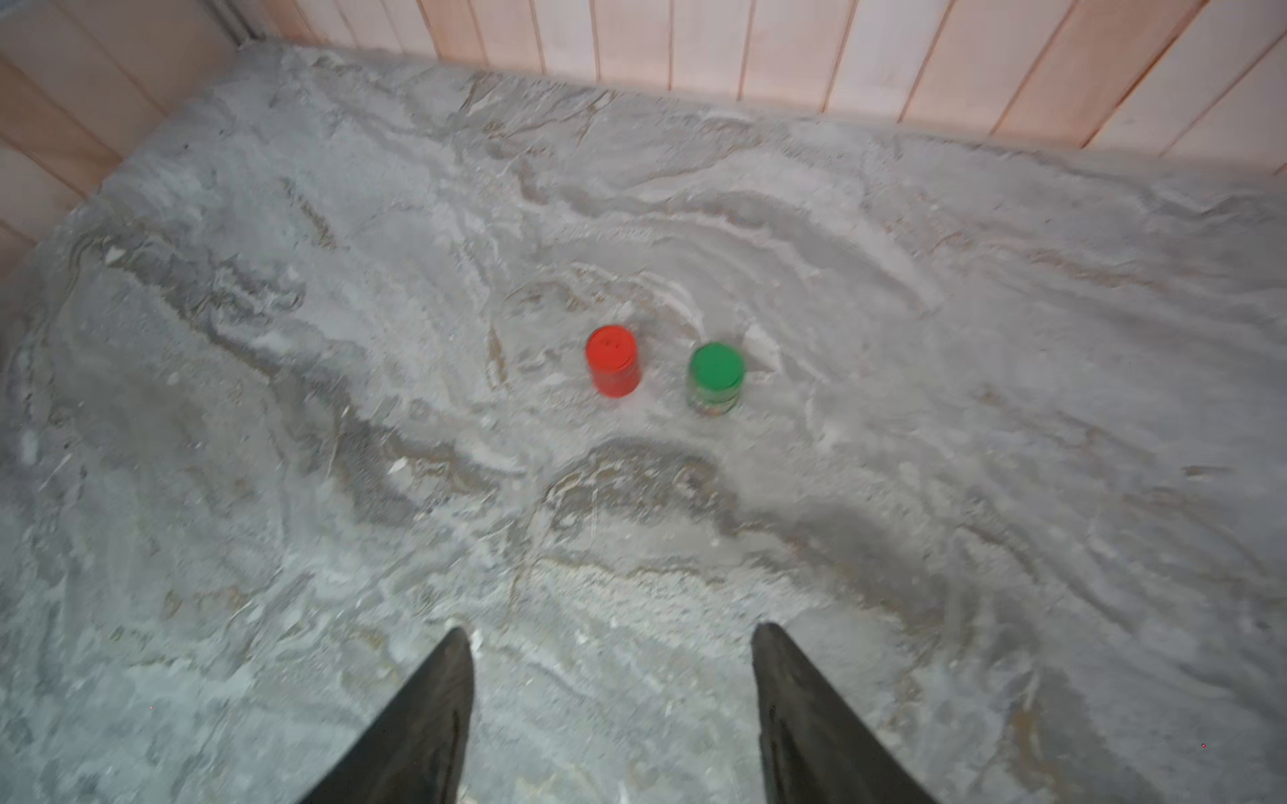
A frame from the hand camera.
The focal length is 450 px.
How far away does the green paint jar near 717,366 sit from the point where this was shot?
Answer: Around 26.6 centimetres.
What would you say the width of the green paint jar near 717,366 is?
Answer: Close to 3.1 centimetres.
